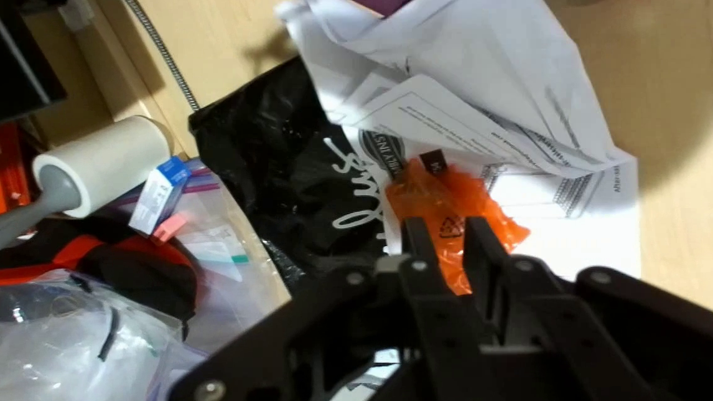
the depth at the papers @ (499,72)? No need to be exact. 278 millimeters
Is the spot at pixel (32,297) nearer to the camera than the spot at pixel (436,155), or the other way round? the spot at pixel (436,155)
How far away does the spot at pixel (233,107) sit from the point where this was shot? No need to be exact. 406 millimeters
how far away is the spot at pixel (174,351) from the camera in this shot
No need to be exact. 529 millimeters
Find the depth of the spot at pixel (620,116). No need to be exact. 337 millimeters
distance from camera to the spot at pixel (670,22)? No need to be exact. 298 millimeters
